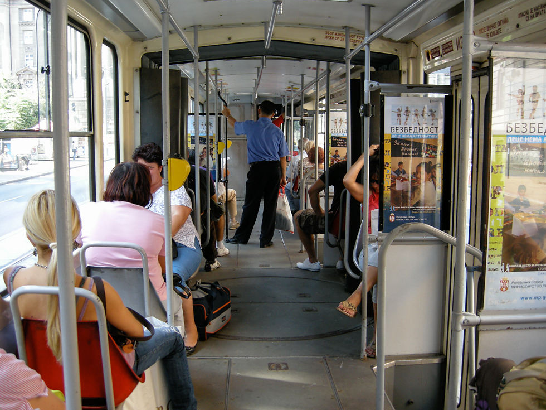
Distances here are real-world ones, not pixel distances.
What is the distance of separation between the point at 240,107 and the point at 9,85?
10571 mm

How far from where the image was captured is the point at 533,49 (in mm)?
2072

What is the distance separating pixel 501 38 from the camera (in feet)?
9.65

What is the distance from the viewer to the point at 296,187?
388 inches

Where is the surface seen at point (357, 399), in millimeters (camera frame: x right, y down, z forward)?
(512, 1178, 3057)

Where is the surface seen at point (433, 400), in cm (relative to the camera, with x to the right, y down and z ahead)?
(111, 135, 348)

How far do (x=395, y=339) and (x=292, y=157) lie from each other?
7.70 metres

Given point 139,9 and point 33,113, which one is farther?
point 139,9

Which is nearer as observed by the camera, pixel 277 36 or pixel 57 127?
pixel 57 127

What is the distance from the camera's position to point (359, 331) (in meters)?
4.10

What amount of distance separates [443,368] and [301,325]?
4.16 feet

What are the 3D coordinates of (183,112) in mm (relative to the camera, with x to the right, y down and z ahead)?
(-944, -965, 5324)

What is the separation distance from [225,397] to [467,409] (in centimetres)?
158

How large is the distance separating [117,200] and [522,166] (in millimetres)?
2297

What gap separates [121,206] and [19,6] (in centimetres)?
122

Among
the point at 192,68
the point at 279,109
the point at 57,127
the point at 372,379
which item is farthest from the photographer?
the point at 279,109

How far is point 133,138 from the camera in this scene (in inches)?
194

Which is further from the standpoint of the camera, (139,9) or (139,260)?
(139,9)

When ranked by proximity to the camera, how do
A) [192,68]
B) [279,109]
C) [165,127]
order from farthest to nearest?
1. [279,109]
2. [192,68]
3. [165,127]

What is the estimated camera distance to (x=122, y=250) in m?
3.04

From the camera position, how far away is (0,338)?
2175 millimetres

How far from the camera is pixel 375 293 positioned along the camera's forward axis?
143 inches

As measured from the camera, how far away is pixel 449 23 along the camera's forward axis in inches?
157
